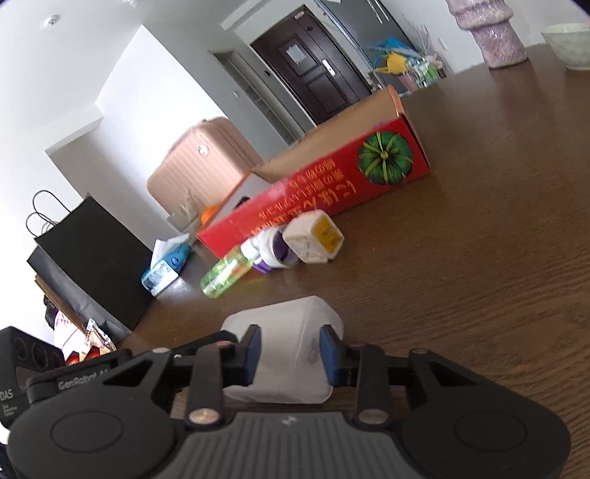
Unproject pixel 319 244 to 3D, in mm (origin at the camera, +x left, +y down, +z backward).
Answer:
(-22, 5, -262)

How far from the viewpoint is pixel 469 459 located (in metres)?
0.034

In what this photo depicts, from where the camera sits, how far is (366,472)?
1.44 inches

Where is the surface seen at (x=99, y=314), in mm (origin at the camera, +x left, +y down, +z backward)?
(464, 167, -551)

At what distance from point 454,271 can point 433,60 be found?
2.066 m

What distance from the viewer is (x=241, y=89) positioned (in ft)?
10.861

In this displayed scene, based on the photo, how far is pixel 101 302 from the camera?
52.5 cm

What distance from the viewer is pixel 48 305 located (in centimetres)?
104.5

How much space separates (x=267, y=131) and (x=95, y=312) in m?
3.219

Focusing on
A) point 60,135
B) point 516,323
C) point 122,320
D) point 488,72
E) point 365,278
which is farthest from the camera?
point 60,135

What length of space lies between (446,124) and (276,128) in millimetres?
3551

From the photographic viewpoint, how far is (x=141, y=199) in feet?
12.023

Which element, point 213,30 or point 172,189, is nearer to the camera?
point 172,189

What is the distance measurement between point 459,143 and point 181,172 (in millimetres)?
672

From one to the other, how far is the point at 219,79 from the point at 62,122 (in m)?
2.029

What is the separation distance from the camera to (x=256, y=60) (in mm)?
4122

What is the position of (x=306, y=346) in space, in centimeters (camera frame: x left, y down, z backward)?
(-0.6, 5.0, -12.8)

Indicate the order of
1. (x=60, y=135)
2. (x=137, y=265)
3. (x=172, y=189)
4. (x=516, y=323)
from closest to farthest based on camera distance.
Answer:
1. (x=516, y=323)
2. (x=137, y=265)
3. (x=172, y=189)
4. (x=60, y=135)

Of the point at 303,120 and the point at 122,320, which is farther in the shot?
the point at 303,120

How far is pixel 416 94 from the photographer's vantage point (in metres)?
0.553

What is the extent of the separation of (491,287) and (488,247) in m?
0.034

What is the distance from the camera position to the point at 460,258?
16.9 cm

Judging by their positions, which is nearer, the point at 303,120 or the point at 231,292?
the point at 231,292
